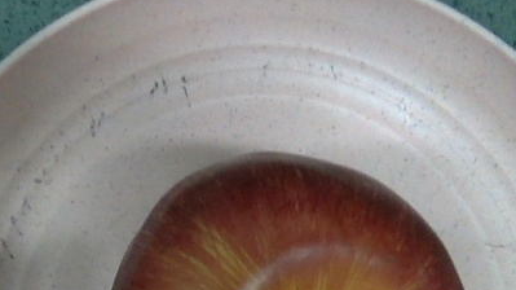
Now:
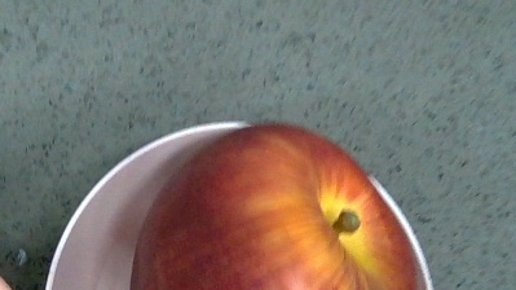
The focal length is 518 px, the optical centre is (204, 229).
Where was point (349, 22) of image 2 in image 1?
out of view
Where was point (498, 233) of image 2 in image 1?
out of view
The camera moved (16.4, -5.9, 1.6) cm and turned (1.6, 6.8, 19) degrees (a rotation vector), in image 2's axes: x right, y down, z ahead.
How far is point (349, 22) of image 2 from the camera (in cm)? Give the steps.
In image 1: out of view, so can't triangulate
Estimated depth: about 23.7 cm
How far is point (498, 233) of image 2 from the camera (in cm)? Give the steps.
In image 1: out of view, so can't triangulate
Estimated depth: about 22.8 cm
